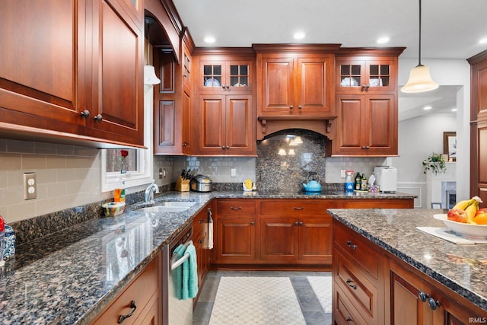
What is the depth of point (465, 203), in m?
1.229
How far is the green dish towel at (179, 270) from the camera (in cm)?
146.6
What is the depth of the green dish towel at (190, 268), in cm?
152.6
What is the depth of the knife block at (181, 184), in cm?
328.3
